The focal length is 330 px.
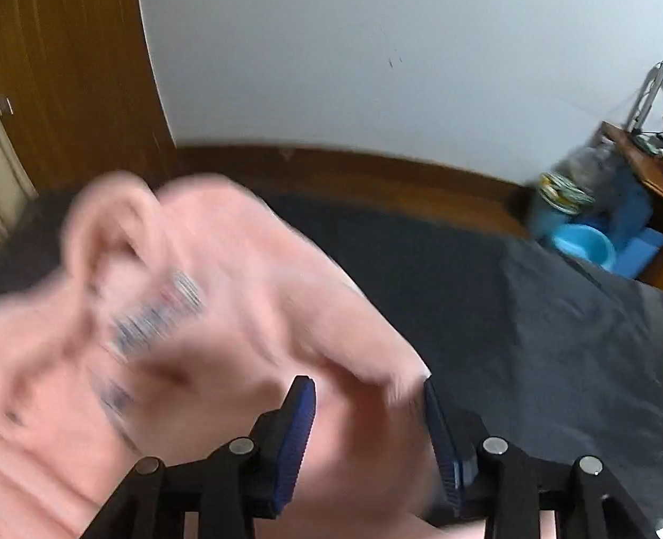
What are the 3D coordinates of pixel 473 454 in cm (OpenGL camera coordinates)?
(3.4, -4.6, -6.7)

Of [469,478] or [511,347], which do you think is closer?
[469,478]

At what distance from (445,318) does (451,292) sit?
24 mm

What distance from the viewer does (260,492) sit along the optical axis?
63mm

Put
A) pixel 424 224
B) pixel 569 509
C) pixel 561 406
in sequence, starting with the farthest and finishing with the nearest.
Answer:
1. pixel 424 224
2. pixel 561 406
3. pixel 569 509

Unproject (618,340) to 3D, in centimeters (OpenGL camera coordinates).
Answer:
(25.1, -6.0, -20.2)

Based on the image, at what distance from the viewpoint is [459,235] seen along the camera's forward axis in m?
0.271

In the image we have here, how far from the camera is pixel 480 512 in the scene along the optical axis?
5.6cm

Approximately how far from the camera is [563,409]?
0.576ft

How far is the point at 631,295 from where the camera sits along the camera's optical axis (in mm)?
229

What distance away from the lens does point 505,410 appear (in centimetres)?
18.2

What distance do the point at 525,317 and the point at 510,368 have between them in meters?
0.047

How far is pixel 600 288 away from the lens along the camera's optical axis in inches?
9.29

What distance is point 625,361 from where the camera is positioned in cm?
19.0

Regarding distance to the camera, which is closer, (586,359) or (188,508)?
(188,508)

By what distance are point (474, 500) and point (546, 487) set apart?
0.019 m

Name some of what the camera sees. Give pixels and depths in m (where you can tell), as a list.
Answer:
- blue basin (584,243)
- black sheet (550,323): 0.218 m

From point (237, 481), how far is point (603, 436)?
0.828 ft
